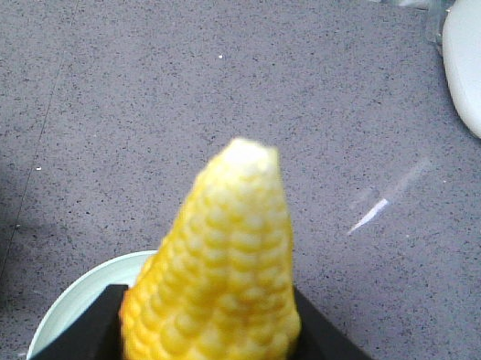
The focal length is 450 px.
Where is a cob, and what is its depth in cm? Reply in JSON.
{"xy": [209, 317], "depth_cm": 8.6}
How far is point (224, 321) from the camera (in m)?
0.087
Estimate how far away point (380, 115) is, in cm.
48.8
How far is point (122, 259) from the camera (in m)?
0.375
